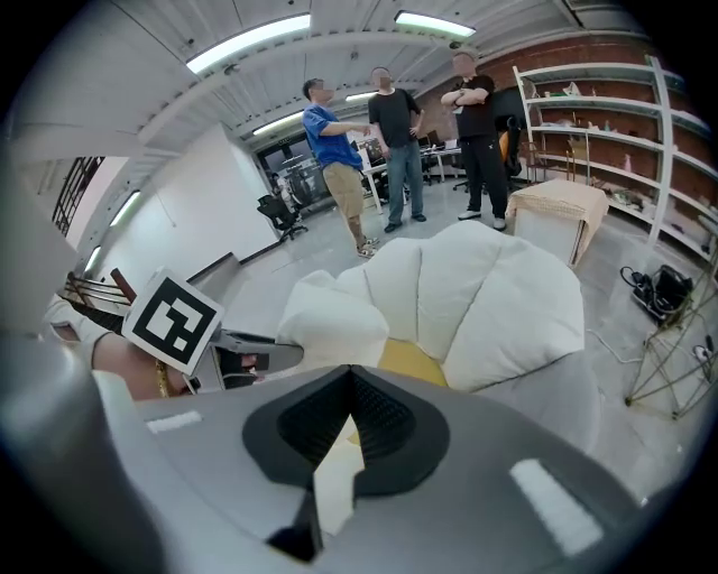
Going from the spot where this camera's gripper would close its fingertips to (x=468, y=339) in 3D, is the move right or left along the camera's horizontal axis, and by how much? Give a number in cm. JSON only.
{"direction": "right", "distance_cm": 25.3}

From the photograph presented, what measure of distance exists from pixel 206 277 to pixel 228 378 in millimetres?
3501

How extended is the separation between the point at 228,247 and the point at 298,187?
275.9cm

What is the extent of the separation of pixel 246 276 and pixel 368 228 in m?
2.114

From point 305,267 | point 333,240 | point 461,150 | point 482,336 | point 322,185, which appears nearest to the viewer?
point 482,336

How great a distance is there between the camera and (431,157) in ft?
11.685

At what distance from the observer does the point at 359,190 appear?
1.270 meters

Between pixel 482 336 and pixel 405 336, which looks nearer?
pixel 482 336

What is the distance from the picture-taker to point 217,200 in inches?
101.40

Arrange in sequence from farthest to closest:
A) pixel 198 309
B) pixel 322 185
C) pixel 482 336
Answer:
pixel 322 185 → pixel 482 336 → pixel 198 309

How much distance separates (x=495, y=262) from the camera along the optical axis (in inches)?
11.24

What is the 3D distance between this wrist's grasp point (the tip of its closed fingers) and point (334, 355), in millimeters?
124

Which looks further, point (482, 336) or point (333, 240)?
point (333, 240)

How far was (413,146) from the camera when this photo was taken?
144.7 centimetres

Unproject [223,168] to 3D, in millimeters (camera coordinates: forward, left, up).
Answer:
(2352, 2494, 2180)

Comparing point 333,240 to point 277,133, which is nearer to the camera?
point 333,240

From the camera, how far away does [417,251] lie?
49.6cm

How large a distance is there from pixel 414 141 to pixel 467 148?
1.895 ft

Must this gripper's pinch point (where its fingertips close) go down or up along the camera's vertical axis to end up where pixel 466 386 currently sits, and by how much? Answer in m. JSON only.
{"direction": "down", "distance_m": 0.170}

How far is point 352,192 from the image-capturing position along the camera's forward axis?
1246 millimetres

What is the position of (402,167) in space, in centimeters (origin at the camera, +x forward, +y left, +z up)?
(158.3, -50.5, 125.2)

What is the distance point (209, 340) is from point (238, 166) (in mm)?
3849

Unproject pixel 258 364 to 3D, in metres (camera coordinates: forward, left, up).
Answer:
(0.158, 0.105, -0.088)

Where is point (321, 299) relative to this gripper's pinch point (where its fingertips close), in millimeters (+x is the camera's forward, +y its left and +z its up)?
(127, 41, 30)

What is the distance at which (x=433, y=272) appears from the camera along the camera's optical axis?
43.5 cm

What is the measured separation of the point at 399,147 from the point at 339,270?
1.438 metres

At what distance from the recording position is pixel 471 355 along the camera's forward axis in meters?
0.296
